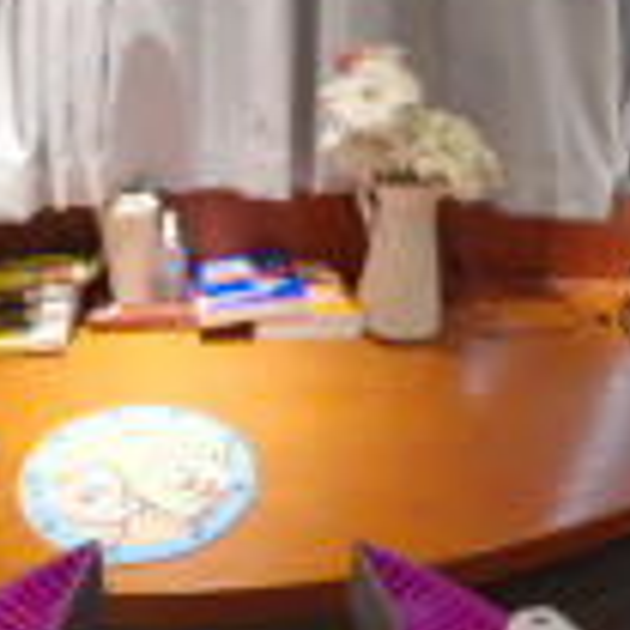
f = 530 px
**Question:** What distance is point column 584, row 160 from the camera at? Roughly is fine.
**Answer:** I'd say 808 millimeters.

**Question:** What distance is point column 402, row 451 from the camera at? Roughly is fine.
**Answer:** I'd say 514 millimeters.

**Question:** What distance is point column 51, row 287 from the camera at? Roughly is fine.
**Answer:** I'd say 663 millimeters.

**Question:** What distance is point column 384, row 408 from the camera at? Roughly is fine.
**Answer:** I'd say 584 millimeters.

**Question:** What distance is point column 3, row 487 from the camera at? Roughly is fine.
**Answer:** I'd say 407 millimeters.

